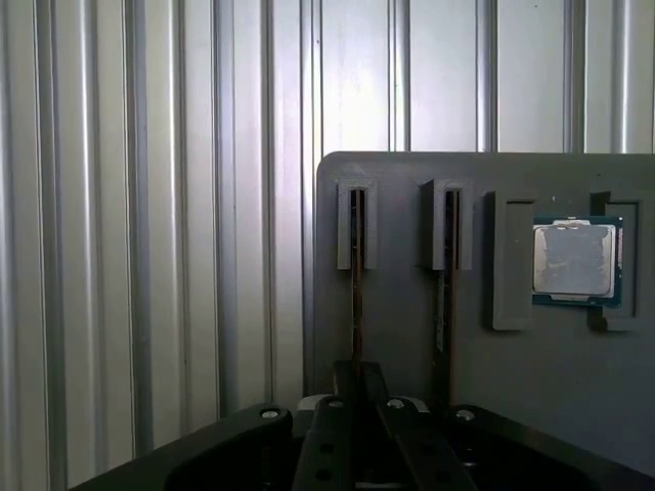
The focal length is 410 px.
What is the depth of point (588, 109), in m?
0.178
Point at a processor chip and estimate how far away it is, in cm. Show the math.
Location: (578, 250)
Opposite edges: (576, 303), (578, 216)
Size in the image = sqrt((578 - 576)^2 + (303 - 216)^2) = 87 px
Physical size: about 3.6 cm
Distance from the camera = focal length * physical size / size in the image = 410 * 3.6 / 87 = 17.0 cm
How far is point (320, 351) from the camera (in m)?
0.177
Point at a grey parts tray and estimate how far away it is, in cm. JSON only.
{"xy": [567, 370], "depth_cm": 17.5}
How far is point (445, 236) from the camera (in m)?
0.156
